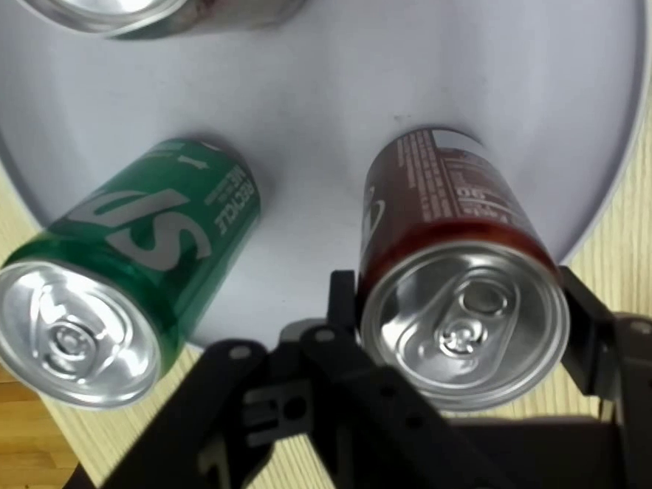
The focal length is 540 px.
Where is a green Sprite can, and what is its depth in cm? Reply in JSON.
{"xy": [98, 295], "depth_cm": 14.6}
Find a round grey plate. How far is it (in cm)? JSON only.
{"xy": [509, 60], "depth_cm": 20.6}
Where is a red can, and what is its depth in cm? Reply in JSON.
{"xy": [462, 301], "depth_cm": 14.1}
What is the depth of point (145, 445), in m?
0.091
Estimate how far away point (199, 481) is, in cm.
8.4
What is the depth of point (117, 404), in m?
0.162
